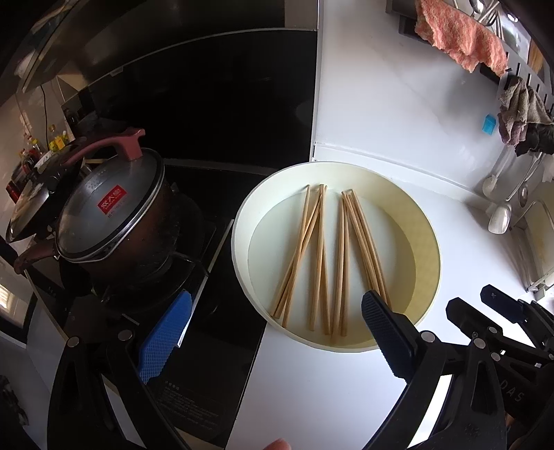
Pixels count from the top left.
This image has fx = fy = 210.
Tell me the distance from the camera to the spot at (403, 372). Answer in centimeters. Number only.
5.8
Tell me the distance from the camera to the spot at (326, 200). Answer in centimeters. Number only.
35.8
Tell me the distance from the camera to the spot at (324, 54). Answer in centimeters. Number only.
27.9
